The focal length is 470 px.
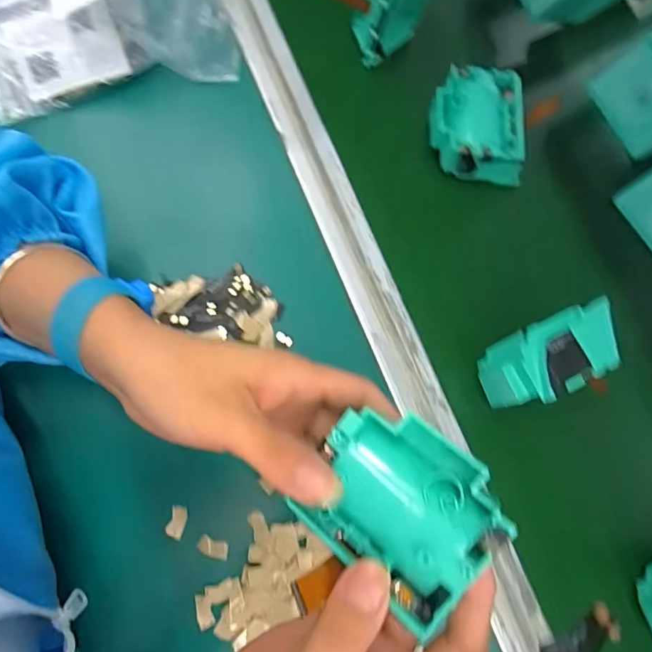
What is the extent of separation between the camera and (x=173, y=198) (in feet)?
1.463

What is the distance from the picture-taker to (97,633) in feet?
0.953

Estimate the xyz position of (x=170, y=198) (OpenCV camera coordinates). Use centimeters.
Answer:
(-15.2, -11.9, 44.7)

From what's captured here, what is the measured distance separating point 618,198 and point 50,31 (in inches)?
17.92

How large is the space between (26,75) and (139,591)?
38.8 centimetres

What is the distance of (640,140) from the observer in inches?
16.42

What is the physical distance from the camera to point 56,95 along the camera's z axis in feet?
1.182

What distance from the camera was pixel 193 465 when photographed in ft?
1.071

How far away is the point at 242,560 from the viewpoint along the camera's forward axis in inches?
12.18

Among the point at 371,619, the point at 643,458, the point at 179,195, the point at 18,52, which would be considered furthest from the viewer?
the point at 179,195

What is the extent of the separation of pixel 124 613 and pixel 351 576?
8.40 inches

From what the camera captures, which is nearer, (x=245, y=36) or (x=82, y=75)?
(x=82, y=75)

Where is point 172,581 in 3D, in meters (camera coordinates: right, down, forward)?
(-0.106, 0.174, 0.304)

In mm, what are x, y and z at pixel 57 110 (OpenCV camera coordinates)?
(-214, -169, 366)

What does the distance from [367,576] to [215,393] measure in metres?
0.093

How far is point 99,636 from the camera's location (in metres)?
0.290

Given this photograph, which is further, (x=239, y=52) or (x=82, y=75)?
(x=239, y=52)

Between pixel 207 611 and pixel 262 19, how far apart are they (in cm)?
45.9

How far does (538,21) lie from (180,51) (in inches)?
12.76

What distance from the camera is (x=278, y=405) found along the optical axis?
8.24 inches

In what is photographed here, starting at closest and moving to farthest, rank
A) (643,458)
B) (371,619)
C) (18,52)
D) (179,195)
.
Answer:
1. (371,619)
2. (18,52)
3. (643,458)
4. (179,195)

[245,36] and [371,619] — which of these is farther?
[245,36]

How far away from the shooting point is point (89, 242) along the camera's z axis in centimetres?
27.3
